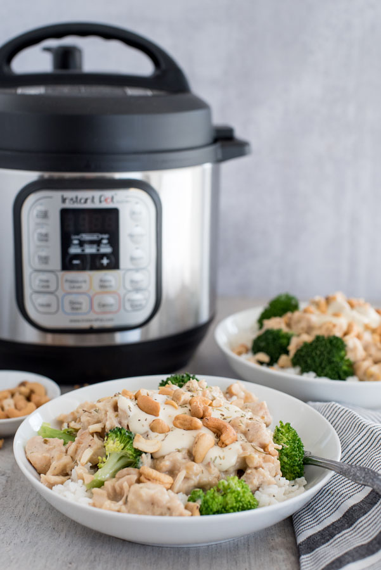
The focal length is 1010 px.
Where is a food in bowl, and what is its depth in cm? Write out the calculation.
Location: (172, 452)
Endpoints: (25, 450), (301, 452)
Size in the image = sqrt((301 - 25)**2 + (452 - 450)**2) = 276 px
Actual size ~ 19.7 cm
Depth = focal length * actual size / size in the image = 1010 * 19.7 / 276 = 72.1 cm
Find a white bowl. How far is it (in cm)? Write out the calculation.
Location: (183, 526)
Endpoints: (23, 473), (338, 458)
Size in the image = sqrt((338 - 23)**2 + (473 - 458)**2) = 315 px
Actual size ~ 21.3 cm
Depth = focal length * actual size / size in the image = 1010 * 21.3 / 315 = 68.3 cm
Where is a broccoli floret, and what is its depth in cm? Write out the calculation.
Location: (225, 497)
Endpoints: (188, 500), (253, 494)
Size in the image = sqrt((253 - 188)**2 + (500 - 494)**2) = 65 px
Actual size ~ 4.4 cm
Depth = focal length * actual size / size in the image = 1010 * 4.4 / 65 = 68.4 cm
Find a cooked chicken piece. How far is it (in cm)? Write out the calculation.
Location: (154, 501)
Endpoints: (128, 495), (189, 512)
Size in the image = sqrt((189 - 128)**2 + (512 - 495)**2) = 63 px
Actual size ~ 4.2 cm
Depth = focal length * actual size / size in the image = 1010 * 4.2 / 63 = 67.3 cm
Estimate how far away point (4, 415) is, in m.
0.871
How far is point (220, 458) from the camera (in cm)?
70.9
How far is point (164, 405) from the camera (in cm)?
75.7
